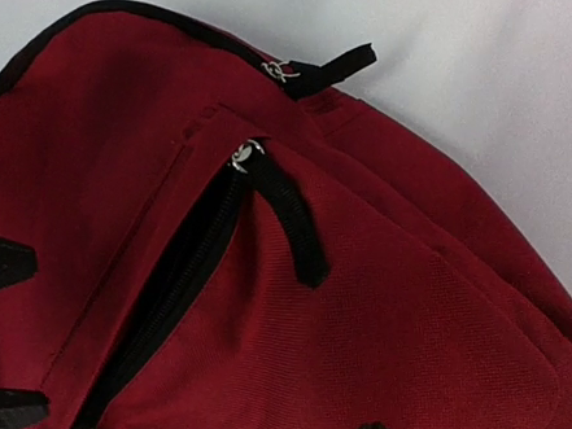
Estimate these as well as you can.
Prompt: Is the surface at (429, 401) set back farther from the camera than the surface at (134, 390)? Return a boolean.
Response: false

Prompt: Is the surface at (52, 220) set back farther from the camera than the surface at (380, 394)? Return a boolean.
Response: true

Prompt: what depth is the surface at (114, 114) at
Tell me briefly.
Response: It's about 0.217m away.

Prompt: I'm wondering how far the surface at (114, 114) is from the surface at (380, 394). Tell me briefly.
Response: The distance is about 0.184m.

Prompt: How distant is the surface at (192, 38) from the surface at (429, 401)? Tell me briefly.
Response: That's roughly 0.199m.

